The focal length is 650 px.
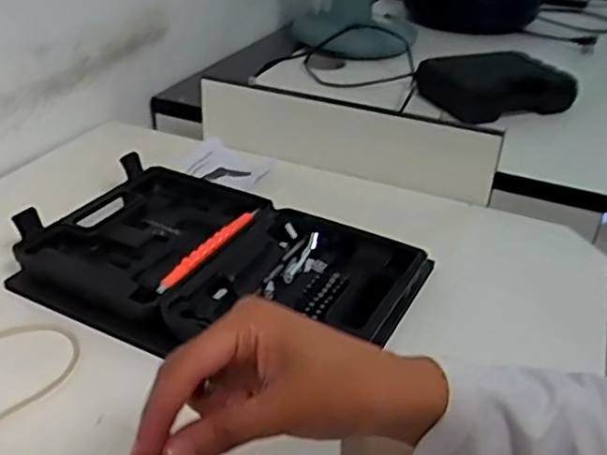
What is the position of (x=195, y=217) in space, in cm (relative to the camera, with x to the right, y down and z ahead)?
(-11.5, -1.0, 68.8)

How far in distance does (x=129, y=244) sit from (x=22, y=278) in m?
0.100

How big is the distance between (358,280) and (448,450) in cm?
24.6

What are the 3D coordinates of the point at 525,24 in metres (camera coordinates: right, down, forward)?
(0.500, -0.456, 1.460)

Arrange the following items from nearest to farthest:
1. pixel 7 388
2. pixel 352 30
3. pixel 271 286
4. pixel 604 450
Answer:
pixel 604 450
pixel 7 388
pixel 271 286
pixel 352 30

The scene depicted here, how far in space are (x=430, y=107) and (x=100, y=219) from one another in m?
0.556

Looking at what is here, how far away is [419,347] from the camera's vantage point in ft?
2.799

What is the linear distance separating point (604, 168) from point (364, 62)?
47.2 centimetres

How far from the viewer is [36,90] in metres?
0.802

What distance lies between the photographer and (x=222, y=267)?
583mm

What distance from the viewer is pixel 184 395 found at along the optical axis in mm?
268

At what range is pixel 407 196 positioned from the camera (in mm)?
815

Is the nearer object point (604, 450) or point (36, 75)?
point (604, 450)

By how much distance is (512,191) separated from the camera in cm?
84.8

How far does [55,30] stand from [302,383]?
2.267 feet

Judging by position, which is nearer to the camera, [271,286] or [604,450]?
[604,450]

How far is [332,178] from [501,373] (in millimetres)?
505

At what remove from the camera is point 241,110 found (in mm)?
867

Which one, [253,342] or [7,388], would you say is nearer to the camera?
[253,342]

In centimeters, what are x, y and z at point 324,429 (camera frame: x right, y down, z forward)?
(0.9, 8.8, 28.3)

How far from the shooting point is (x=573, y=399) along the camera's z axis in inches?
13.77

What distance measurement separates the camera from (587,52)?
1.289m

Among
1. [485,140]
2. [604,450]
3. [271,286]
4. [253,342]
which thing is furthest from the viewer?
[485,140]
